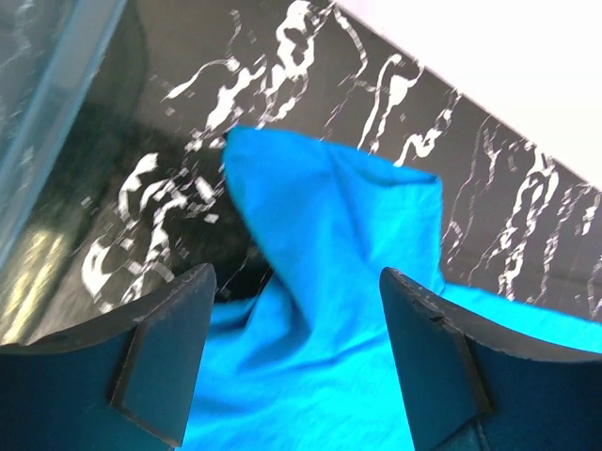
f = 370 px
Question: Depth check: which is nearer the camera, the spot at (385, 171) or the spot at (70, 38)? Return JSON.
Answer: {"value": "spot at (70, 38)"}

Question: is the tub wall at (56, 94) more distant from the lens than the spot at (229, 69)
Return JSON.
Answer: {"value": false}

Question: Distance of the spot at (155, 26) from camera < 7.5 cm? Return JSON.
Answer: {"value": false}

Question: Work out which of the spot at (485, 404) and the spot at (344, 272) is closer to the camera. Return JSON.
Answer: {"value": "spot at (485, 404)"}

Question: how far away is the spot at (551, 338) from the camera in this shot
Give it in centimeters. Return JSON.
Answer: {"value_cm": 33.9}

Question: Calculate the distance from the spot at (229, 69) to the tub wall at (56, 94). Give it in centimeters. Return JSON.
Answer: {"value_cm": 8.6}

